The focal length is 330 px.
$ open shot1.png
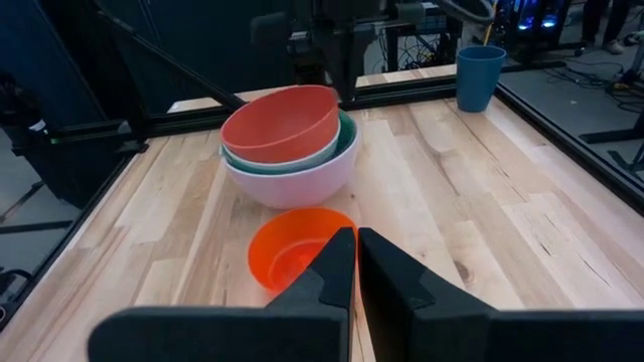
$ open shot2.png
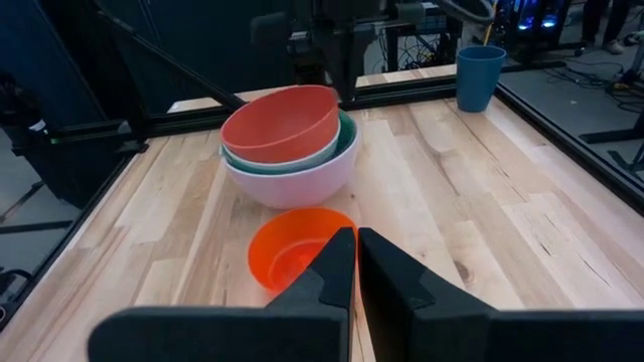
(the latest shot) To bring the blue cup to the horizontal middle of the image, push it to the left.
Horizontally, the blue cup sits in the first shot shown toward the right.
